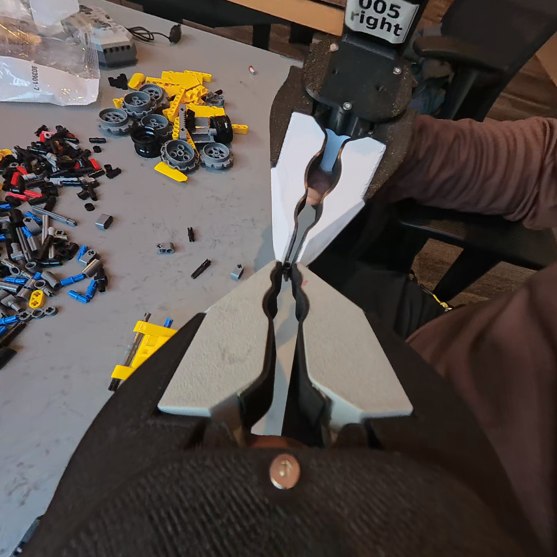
What distance separates the surface at [339, 210] from the camera (cm)? Number only.
=> 15.9
What distance separates the surface at [7, 207] from the camera (cm)? Number only.
=> 25.4
What distance separates the surface at [61, 25] from the camera (cm)? Number only.
=> 35.9
What distance separates the surface at [257, 286] from the camera (cm)? Number only.
=> 11.0
What distance separates the surface at [235, 421] from the camera (cm)? Number only.
=> 6.7
What distance separates the surface at [80, 49] from the camera (cm)? Number only.
=> 36.3
